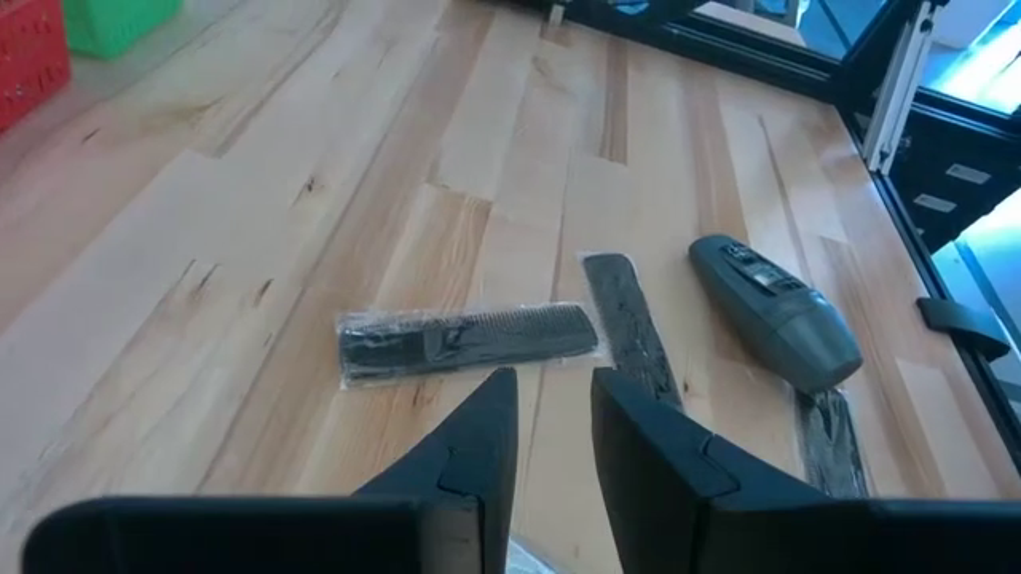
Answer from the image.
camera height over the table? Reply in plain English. The camera is at 8.4 in.
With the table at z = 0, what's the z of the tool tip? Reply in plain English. The drop is 4.7 in.
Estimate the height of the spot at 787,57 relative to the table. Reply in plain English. It's 0.7 in up.
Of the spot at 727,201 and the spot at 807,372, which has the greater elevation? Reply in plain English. The spot at 807,372 is higher.
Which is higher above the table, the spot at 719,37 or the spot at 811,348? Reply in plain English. The spot at 811,348 is higher.
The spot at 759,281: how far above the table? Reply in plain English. It's 1.3 in up.
